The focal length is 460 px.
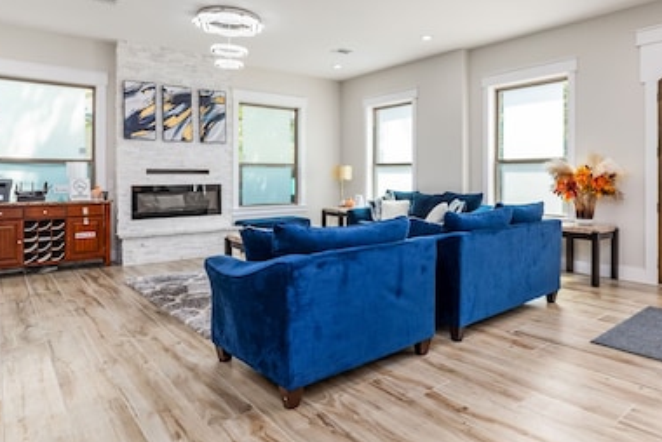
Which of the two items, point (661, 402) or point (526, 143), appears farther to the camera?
point (526, 143)

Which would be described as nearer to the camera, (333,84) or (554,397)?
(554,397)

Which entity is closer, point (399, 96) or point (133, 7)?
point (133, 7)

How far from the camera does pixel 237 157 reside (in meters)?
7.74

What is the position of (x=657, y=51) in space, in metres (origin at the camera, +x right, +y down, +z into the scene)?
(3.38, -1.75, 4.15)

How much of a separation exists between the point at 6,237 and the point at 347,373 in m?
4.67

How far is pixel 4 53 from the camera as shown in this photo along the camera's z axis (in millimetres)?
5892

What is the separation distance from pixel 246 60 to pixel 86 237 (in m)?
3.34

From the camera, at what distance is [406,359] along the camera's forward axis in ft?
9.90

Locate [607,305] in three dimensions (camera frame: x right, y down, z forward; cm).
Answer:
(248, 74, 388)

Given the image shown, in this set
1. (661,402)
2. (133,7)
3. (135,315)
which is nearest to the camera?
(661,402)

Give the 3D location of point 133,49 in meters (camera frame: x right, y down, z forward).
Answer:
(-2.60, -2.35, 6.35)

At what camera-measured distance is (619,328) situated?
331 centimetres

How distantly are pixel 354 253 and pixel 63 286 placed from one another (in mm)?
4023

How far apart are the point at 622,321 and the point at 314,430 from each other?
267cm

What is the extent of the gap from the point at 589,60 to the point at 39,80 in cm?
674

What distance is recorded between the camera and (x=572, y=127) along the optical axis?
16.3 ft

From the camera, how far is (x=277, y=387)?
2771 millimetres

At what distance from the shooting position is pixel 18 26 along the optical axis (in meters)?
5.89

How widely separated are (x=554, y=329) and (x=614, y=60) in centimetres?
316

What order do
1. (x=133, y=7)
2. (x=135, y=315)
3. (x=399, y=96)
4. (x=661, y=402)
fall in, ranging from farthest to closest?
(x=399, y=96) → (x=133, y=7) → (x=135, y=315) → (x=661, y=402)

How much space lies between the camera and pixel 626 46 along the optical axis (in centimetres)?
439

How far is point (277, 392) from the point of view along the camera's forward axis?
2703 mm
